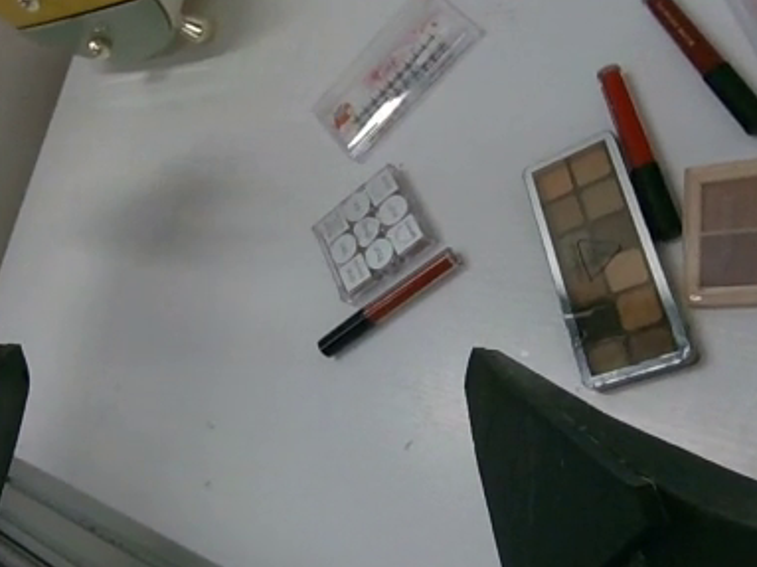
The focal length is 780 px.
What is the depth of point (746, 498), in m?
0.077
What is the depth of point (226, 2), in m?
0.706
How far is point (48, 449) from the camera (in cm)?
68.0
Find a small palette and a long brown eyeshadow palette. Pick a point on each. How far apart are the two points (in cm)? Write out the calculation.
Small palette: pixel (376, 236), depth ≈ 49.1 cm
Long brown eyeshadow palette: pixel (621, 315), depth ≈ 37.5 cm
Gap across the image ≈ 11.2 cm
Depth gap = 49.1 - 37.5 = 11.6 cm
Straight-line distance = √(gap across the image² + depth gap²) = √(11.2² + 11.6²) = 16.1 cm
